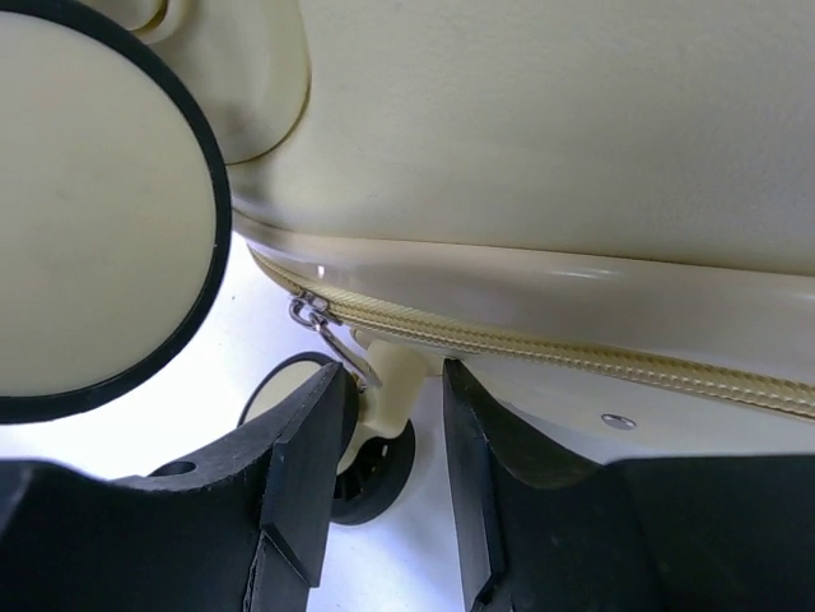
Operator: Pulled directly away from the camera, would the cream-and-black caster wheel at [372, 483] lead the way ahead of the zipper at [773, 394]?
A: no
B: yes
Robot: B
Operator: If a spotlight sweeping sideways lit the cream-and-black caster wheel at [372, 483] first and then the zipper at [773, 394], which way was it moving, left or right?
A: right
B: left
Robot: A
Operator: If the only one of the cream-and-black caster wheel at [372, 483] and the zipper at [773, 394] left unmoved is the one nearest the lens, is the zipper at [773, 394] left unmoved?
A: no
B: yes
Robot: B
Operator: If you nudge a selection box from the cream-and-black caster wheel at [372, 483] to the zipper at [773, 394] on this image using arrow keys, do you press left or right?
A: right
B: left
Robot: A
